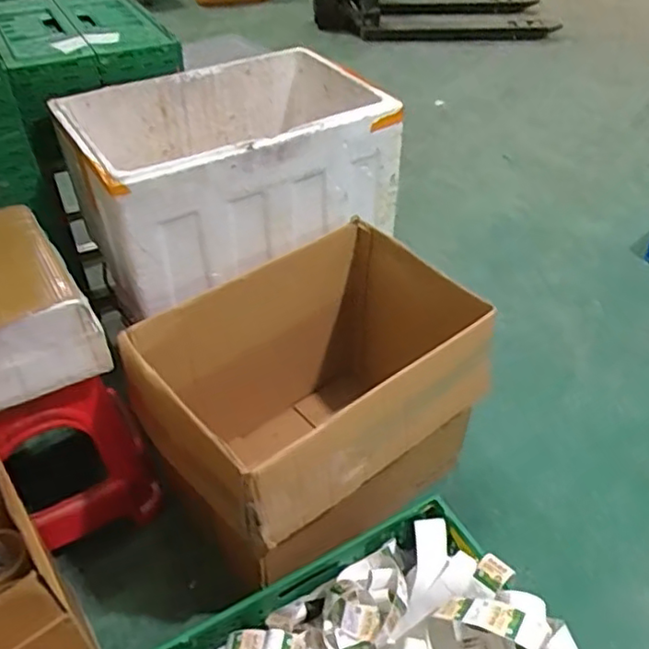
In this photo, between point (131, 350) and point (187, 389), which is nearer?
point (131, 350)

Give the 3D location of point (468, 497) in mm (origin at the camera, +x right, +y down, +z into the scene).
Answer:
(333, 401, 1437)

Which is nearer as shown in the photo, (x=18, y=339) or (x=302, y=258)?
(x=18, y=339)

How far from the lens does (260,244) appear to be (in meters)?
1.372

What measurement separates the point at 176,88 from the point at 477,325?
2.952ft

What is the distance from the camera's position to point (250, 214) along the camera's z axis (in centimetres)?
131.6

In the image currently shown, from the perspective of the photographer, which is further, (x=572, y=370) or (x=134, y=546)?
(x=572, y=370)

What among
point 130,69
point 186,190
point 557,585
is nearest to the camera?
point 186,190

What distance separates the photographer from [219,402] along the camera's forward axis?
1.481m

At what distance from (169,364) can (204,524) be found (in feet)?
1.220

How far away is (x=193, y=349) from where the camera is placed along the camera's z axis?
1313 millimetres

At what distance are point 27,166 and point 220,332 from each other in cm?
56.4

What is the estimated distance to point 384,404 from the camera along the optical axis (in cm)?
105.7

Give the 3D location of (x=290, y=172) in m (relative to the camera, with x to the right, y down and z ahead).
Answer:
(-0.070, -0.312, 1.290)

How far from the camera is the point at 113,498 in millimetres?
1292

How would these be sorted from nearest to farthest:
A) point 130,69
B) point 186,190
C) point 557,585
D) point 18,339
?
point 18,339 < point 186,190 < point 557,585 < point 130,69

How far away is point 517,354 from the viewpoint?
167.4cm

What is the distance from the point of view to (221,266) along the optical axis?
1.359 metres

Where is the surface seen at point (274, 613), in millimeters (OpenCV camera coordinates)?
(-90, 524, 1127)

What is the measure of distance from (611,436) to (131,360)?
1.177 metres

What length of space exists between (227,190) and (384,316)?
1.571 feet

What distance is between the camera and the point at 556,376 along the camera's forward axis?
1.654 m

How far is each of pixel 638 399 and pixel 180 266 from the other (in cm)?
121.5
